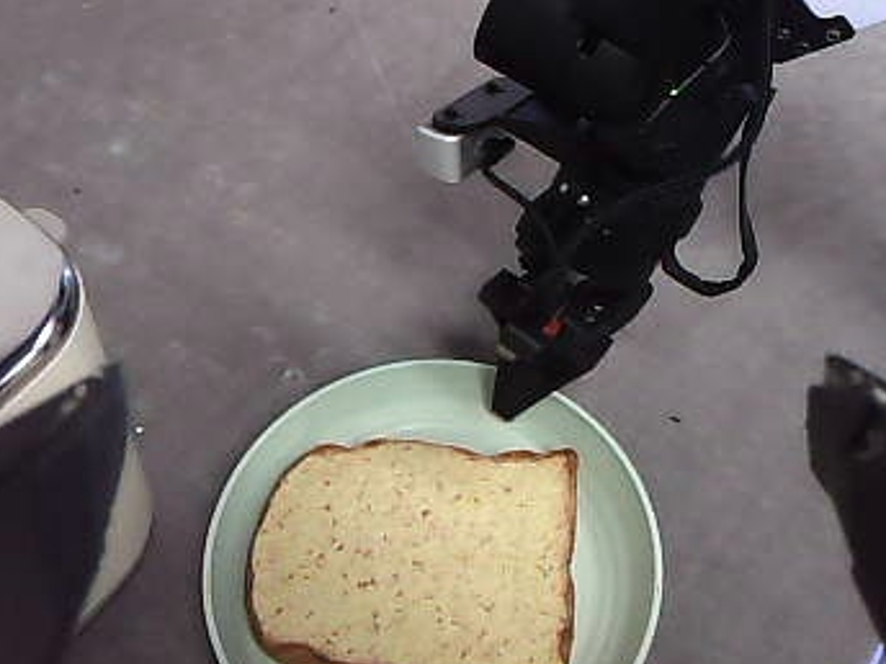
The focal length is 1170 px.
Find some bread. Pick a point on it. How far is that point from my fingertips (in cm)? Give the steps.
Where the fingertips would meet: pixel (471, 399), depth ≈ 13.3 cm
Bread: pixel (410, 562), depth ≈ 51.9 cm
Ahead = object depth − fingertip depth = 51.9 − 13.3 = 38.6 cm
Right of the fingertips ≈ -2.7 cm
Down from the fingertips ≈ 15.0 cm
Distance = √(ahead² + right² + down²) = √(38.6² + (-2.7)² + 15.0²) = 41.5 cm
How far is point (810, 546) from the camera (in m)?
0.549
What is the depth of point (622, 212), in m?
0.499
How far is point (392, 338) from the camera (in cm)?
63.1
